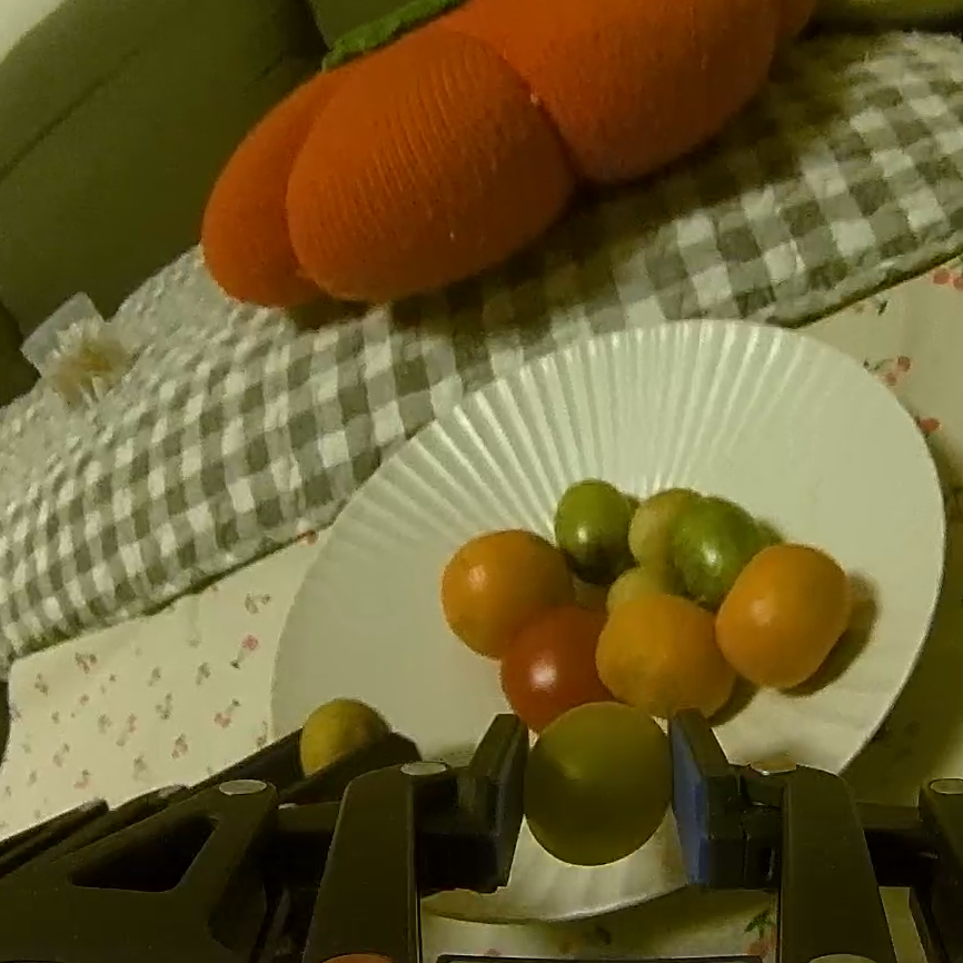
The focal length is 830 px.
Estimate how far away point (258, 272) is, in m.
0.356
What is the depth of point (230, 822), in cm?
8.0
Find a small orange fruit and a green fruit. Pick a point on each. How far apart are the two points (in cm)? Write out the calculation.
Small orange fruit: at (788, 605), depth ≈ 17.8 cm
Green fruit: at (591, 524), depth ≈ 25.7 cm
Gap in the image plane ≈ 4.8 cm
Depth gap = 25.7 - 17.8 = 7.9 cm
Total distance = sqrt(gap in the image plane^2 + depth gap^2) = sqrt(4.8^2 + 7.9^2) = 9.2 cm
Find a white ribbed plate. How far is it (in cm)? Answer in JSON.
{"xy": [764, 419], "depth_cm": 25.3}
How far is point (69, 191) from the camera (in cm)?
78.1
